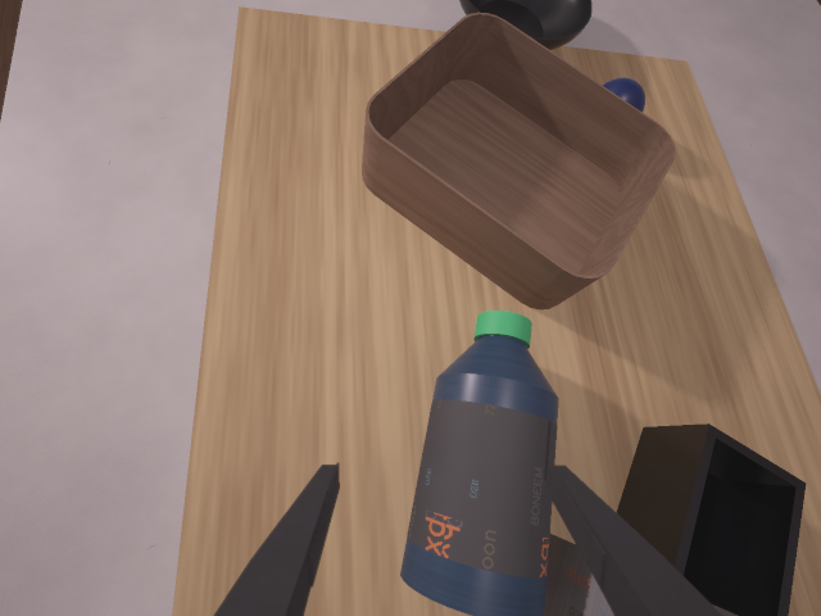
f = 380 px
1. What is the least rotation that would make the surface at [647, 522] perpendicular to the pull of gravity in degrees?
Approximately 90 degrees.
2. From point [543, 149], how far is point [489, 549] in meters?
Approximately 0.276 m.
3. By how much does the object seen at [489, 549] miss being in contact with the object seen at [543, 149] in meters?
Approximately 0.029 m.
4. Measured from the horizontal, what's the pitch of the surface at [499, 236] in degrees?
Approximately 90 degrees.
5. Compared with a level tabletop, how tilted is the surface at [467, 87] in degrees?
Approximately 1 degree.
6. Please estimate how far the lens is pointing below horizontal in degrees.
Approximately 69 degrees.
